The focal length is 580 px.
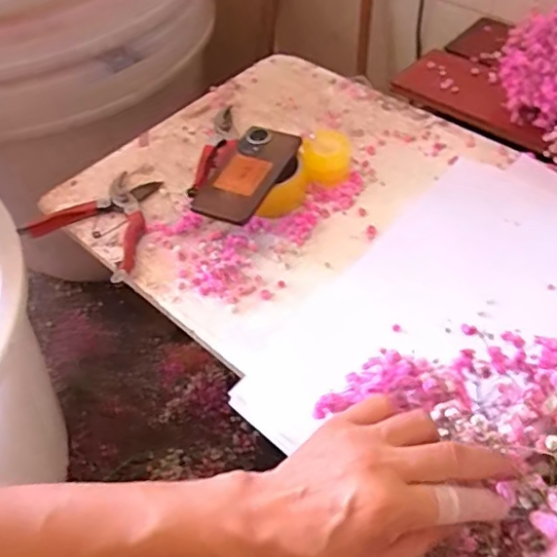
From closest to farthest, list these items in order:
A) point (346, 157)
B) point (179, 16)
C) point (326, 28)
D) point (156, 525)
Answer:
point (156, 525)
point (346, 157)
point (179, 16)
point (326, 28)

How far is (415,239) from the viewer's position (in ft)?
2.21

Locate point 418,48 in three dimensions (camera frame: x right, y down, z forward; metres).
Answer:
(0.274, -0.451, 1.139)

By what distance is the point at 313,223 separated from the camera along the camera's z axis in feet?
2.31

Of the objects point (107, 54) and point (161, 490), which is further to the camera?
point (107, 54)

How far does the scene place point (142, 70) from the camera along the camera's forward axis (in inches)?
38.99

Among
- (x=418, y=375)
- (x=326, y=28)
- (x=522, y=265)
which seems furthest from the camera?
(x=326, y=28)

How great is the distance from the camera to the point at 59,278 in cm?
147.8

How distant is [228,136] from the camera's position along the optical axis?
2.692ft

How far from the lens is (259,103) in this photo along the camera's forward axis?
0.89 m

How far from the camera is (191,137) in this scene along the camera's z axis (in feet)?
2.76

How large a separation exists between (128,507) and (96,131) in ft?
2.66

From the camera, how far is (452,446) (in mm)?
339

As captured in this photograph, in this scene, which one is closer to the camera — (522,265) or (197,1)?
(522,265)

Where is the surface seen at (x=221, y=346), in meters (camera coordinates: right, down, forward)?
(-0.060, 0.071, 0.611)

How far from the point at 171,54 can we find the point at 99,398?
27.72 inches

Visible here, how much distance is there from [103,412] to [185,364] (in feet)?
0.64

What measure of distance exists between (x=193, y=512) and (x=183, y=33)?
913 millimetres

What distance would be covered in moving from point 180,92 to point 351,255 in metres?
0.57

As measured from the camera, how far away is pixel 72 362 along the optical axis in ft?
4.49

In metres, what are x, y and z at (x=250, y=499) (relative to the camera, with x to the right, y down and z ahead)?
(-0.017, 0.134, 0.354)

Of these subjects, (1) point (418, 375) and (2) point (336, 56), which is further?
(2) point (336, 56)

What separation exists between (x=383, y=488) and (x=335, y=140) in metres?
0.52
